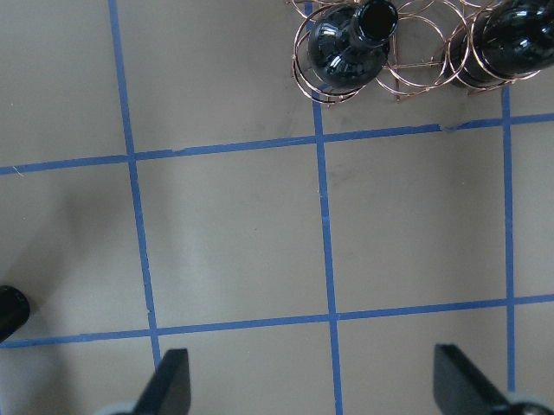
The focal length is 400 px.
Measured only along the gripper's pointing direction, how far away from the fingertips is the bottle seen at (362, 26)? Around 11.3 centimeters to go.
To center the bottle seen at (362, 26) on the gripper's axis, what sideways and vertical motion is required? Aligning the claw with the bottle seen at (362, 26) in gripper coordinates takes 4.1 centimeters right and 16.1 centimeters up.
